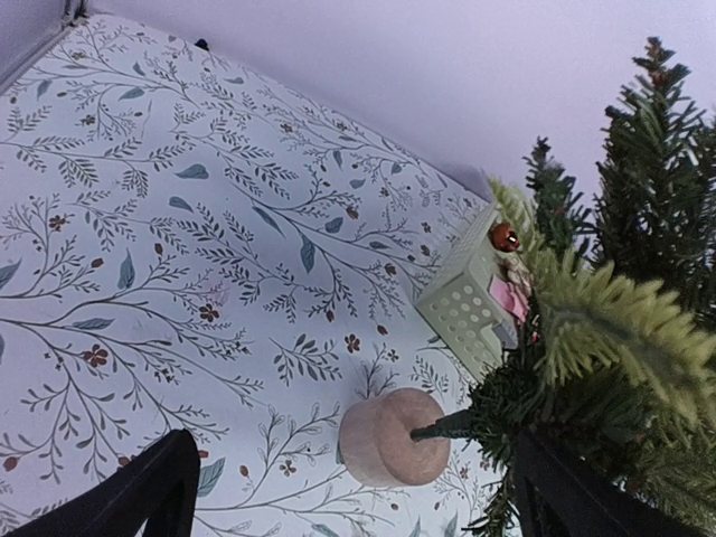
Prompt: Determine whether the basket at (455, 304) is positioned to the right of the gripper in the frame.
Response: yes

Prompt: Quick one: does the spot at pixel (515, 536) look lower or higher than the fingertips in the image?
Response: lower

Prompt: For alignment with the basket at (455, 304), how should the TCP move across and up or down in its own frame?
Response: 99 mm to the right, 108 mm down

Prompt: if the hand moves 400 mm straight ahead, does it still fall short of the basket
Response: no

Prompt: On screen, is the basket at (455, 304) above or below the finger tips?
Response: above

